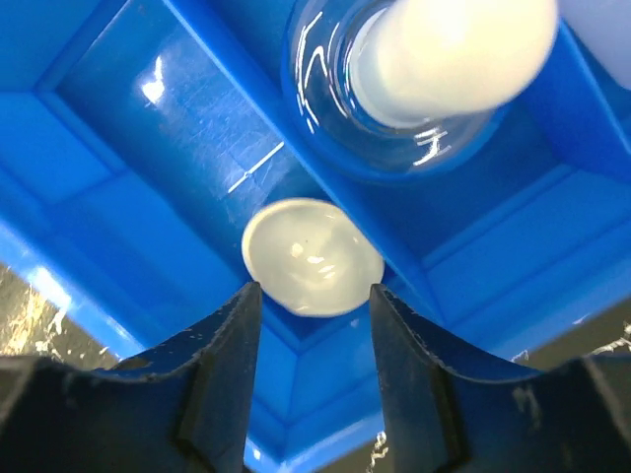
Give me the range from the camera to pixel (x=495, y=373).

63 millimeters

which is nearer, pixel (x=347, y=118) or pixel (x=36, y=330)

pixel (x=347, y=118)

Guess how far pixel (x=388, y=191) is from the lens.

189 millimeters

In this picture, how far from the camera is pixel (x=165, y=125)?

182 millimeters

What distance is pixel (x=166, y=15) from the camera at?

164 millimeters

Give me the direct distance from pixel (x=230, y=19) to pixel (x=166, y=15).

28 millimeters

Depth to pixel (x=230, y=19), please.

164 millimeters

